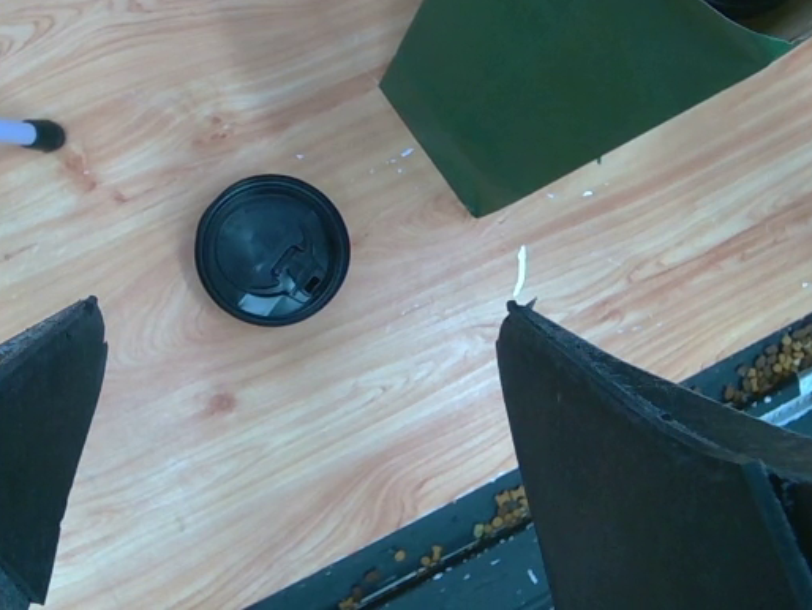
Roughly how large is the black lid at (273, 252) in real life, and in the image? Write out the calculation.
Actual span: about 9.1 cm
Edge pixels: (218, 197), (325, 304)
Span in pixels = sqrt((325 - 218)^2 + (304 - 197)^2) = 151 px
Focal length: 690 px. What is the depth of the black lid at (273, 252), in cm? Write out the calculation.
Distance from the camera = focal length * actual span / span in pixels = 690 * 9.1 / 151 = 41.6 cm
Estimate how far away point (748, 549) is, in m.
0.066
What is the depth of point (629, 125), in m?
0.248
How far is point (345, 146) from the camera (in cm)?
44.5
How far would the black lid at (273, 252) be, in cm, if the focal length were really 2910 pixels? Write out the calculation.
Distance from the camera = focal length * actual span / span in pixels = 2910 * 9.1 / 151 = 175.4 cm
